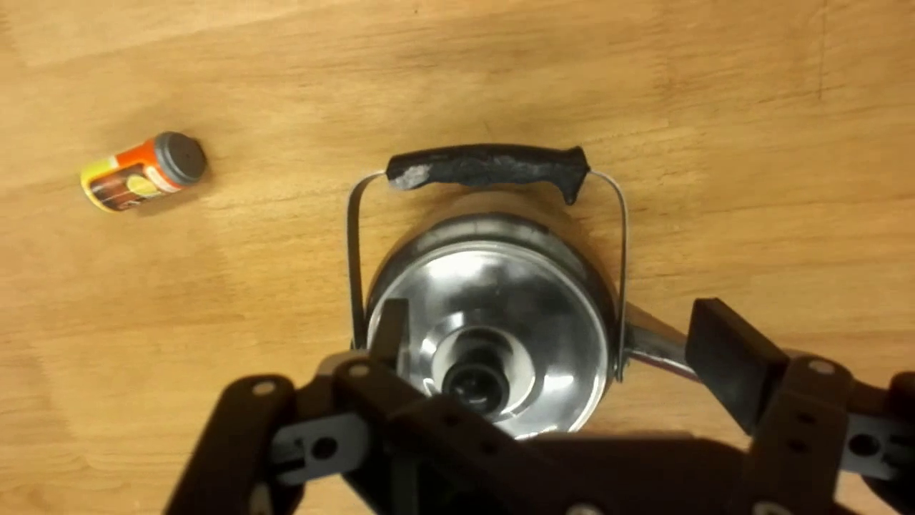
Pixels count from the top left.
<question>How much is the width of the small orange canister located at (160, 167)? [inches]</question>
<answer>Width-wise, the small orange canister located at (160, 167) comes in at 1.0 in.</answer>
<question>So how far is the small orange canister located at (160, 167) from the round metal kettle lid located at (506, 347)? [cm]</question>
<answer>The straight-line distance between the small orange canister located at (160, 167) and the round metal kettle lid located at (506, 347) is 19.1 cm.</answer>
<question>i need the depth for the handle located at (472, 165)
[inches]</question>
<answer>The handle located at (472, 165) sits 7.7 in from the camera.</answer>
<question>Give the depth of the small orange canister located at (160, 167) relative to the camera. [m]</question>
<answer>From the viewpoint of this photo, the small orange canister located at (160, 167) is 0.254 m away.</answer>
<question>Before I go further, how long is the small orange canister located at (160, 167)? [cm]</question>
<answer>Based on the photo, the length of the small orange canister located at (160, 167) is estimated at 5.9 cm.</answer>
